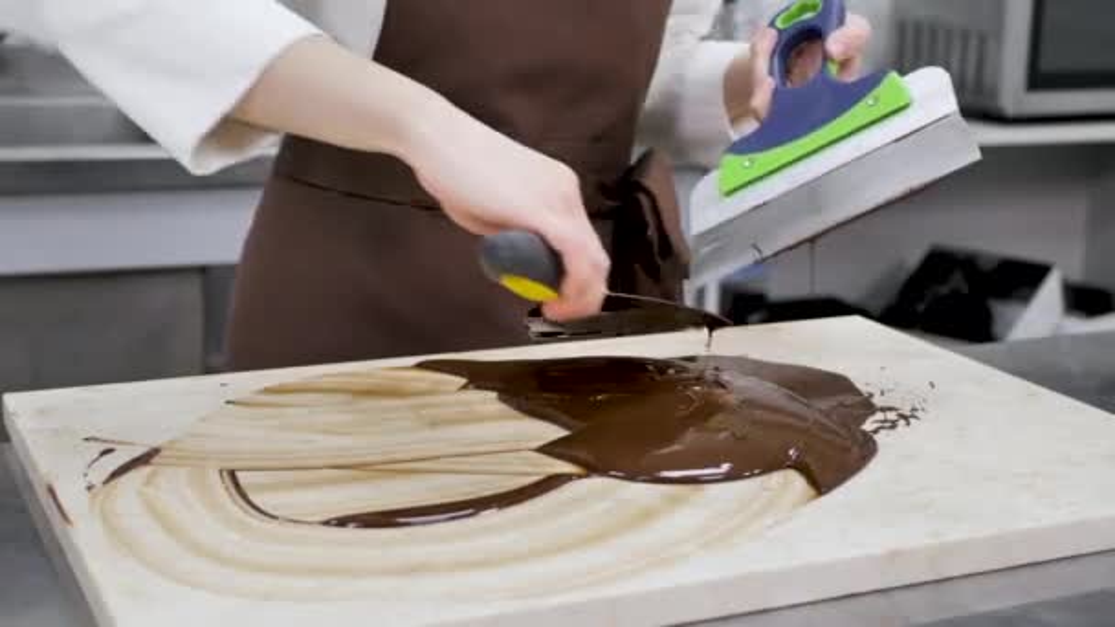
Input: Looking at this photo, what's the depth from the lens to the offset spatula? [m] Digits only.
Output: 1.57
